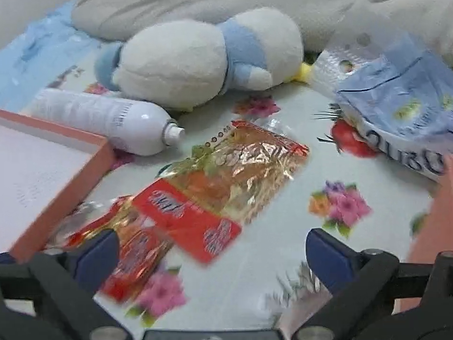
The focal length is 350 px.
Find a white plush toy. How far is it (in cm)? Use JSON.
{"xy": [177, 65], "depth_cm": 36.6}
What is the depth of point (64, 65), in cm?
61.6
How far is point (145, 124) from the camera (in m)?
0.363
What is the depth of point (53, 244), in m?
0.317
